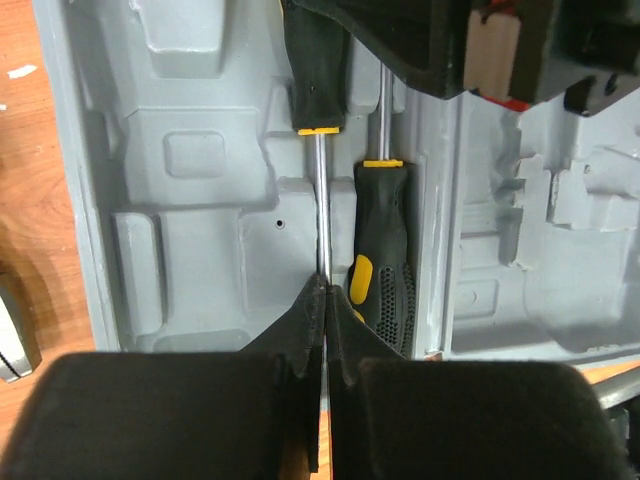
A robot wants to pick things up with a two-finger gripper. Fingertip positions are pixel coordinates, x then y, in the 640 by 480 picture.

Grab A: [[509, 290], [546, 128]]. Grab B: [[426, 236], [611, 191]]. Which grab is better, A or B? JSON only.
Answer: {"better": "A", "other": "slips"}

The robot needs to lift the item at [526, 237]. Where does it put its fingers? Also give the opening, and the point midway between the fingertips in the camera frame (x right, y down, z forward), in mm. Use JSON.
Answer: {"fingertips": [[508, 288], [541, 130]], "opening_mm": 66, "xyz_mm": [82, -13, 160]}

